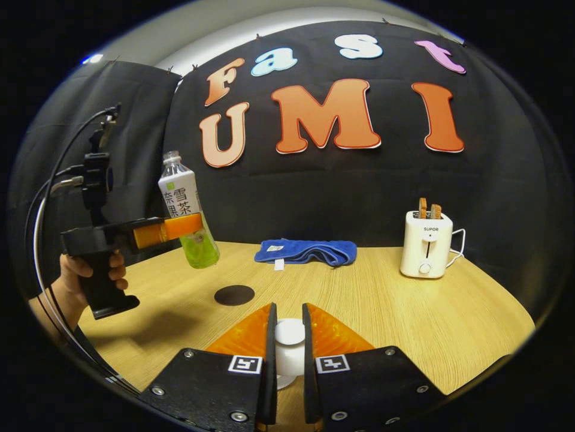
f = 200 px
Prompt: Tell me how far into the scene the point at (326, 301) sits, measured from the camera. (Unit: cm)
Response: approx. 34.6cm

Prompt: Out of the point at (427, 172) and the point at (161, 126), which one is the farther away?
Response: the point at (161, 126)

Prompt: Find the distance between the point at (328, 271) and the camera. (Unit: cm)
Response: approx. 49.6cm

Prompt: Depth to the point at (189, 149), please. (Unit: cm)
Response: approx. 79.9cm

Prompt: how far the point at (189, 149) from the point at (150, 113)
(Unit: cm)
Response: approx. 45.5cm

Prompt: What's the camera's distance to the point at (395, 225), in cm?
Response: approx. 55.5cm

